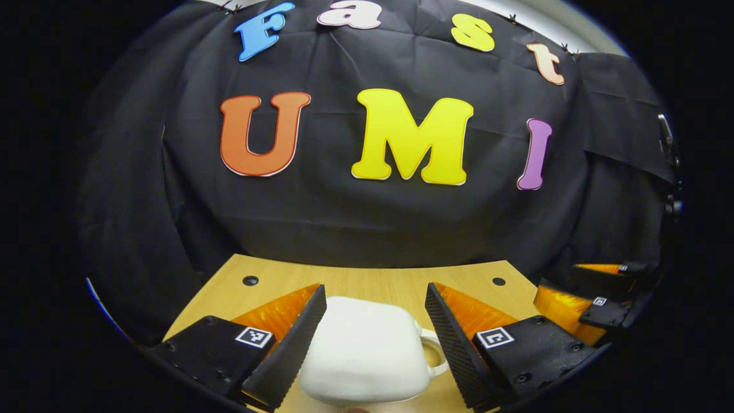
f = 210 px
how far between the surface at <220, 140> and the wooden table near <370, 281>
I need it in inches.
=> 29.4
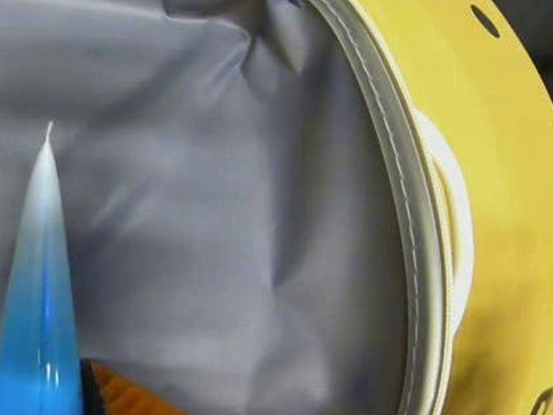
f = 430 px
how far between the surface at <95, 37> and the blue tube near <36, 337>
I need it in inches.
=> 6.1
